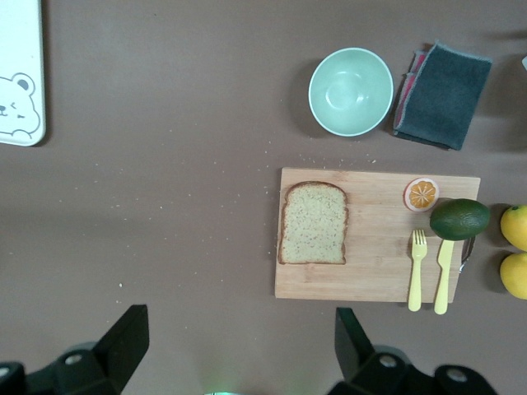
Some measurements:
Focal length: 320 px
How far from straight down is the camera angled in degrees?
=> About 15°.
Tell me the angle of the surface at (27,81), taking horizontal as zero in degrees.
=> About 1°.
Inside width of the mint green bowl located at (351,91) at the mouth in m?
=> About 0.107 m.
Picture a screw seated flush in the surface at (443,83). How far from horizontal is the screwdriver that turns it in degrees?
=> About 86°.
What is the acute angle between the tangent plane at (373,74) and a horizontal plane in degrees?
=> About 55°.
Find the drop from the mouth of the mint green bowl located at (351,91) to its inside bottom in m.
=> About 0.042 m.
